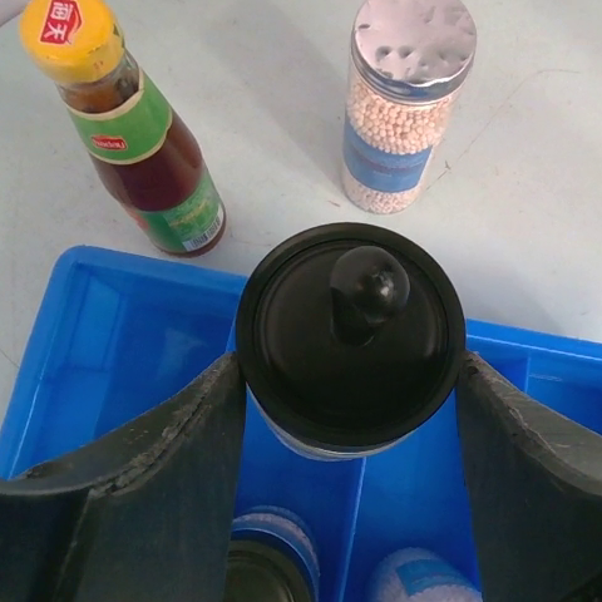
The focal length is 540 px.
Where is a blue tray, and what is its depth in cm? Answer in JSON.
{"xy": [112, 314], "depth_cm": 32.3}
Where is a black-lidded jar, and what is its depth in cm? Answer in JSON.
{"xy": [351, 329], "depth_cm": 11.8}
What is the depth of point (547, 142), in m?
0.406
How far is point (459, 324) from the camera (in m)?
0.141
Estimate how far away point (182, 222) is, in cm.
30.8
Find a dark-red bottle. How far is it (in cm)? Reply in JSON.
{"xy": [133, 137], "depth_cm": 23.1}
